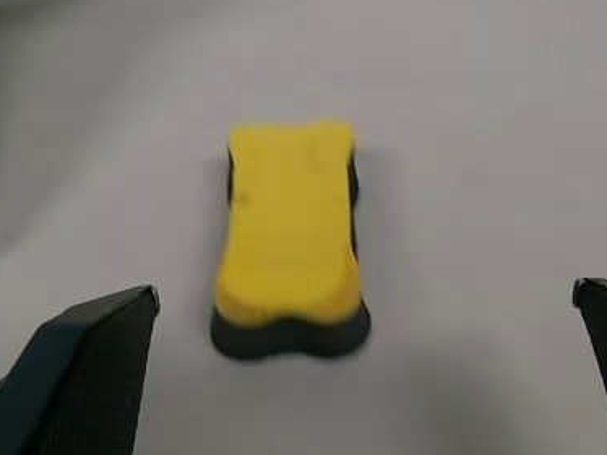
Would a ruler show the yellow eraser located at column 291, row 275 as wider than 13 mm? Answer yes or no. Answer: Yes.
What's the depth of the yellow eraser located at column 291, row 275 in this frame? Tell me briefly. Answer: Approximately 143 mm.
